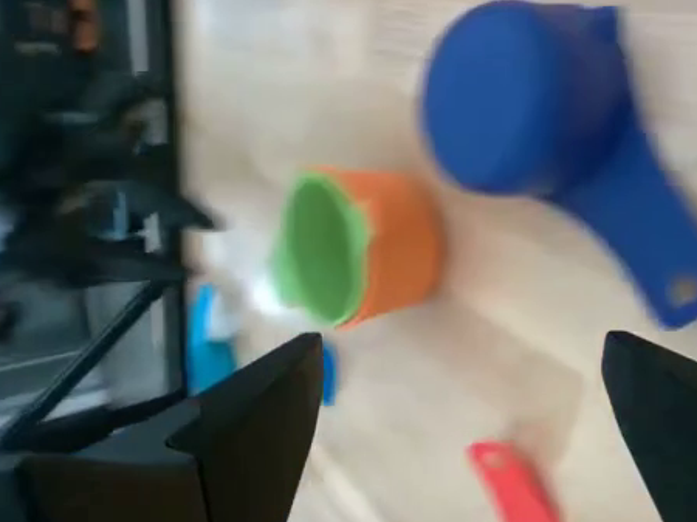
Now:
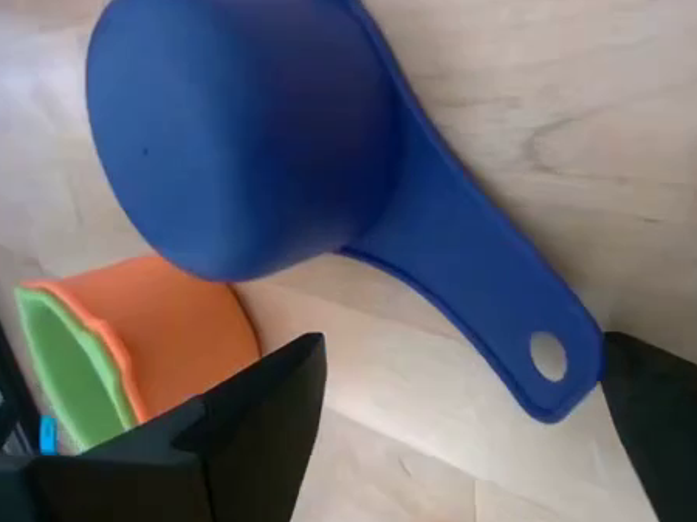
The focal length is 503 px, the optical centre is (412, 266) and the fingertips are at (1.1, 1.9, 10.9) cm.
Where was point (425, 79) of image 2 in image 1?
[647, 99]
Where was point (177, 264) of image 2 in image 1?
[456, 175]
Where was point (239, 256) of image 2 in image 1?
[501, 182]
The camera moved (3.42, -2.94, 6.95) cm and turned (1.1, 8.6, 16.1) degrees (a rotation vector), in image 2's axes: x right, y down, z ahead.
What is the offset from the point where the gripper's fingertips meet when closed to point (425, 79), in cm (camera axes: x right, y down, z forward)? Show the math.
Match in image 1: (647, 99)
Lens distortion: small
Without the rotation = (647, 99) rotated by (-1.1, -8.6, -16.1) degrees = (510, 72)
Disparity in x = 510 - 425 = 85 px
Pixels from centre = 510 - 412 = 98 px
Depth = (focal length × move right - pixels from centre × move ahead) / disparity = (503 × 3.42 - 98 × 6.95) / 85 = (1720.26 - 681.1) / 85 = 1039.16 / 85 = 12.2 cm
Right of the camera = (x - centre x) × depth / focal length = (425 - 412) × 12.2 / 503 = 0.3 cm
Down from the camera = (y - centre y) × depth / focal length = (79 - 266) × 12.2 / 503 = -4.5 cm
From the fingertips = (right, down, depth) - fingertips = (0.3, -4.5, 12.2) - (1.1, 1.9, 10.9) = (-0.8, -6.4, 1.3) cm
Between the fingers? no
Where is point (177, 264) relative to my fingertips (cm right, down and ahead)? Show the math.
Match in image 1: (456, 175)
Lens distortion: small
Without the rotation = (456, 175) rotated by (-1.1, -8.6, -16.1) degrees = (356, 187)
Disparity in x = 356 - 177 = 179 px
Pixels from centre = 356 - 412 = -56 px
Depth = (focal length × move right - pixels from centre × move ahead) / disparity = (503 × 3.42 - (-56) × 6.95) / 179 = (1720.26 - (-389.2)) / 179 = 2109.46 / 179 = 11.8 cm
Right of the camera = (x - centre x) × depth / focal length = (177 - 412) × 11.8 / 503 = -5.5 cm
Down from the camera = (y - centre y) × depth / focal length = (264 - 266) × 11.8 / 503 = 0.0 cm
From the fingertips = (right, down, depth) - fingertips = (-5.5, 0.0, 11.8) - (1.1, 1.9, 10.9) = (-6.6, -1.9, 0.9) cm
Between the fingers? no
